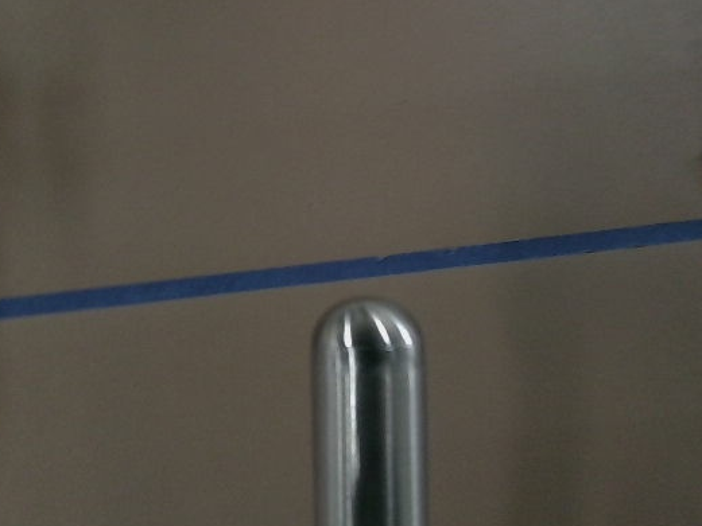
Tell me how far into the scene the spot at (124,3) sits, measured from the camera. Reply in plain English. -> 31.0 centimeters or so.
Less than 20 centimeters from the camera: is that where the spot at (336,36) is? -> nope
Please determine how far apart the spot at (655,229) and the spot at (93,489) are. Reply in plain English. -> My estimate is 27.6 centimeters.
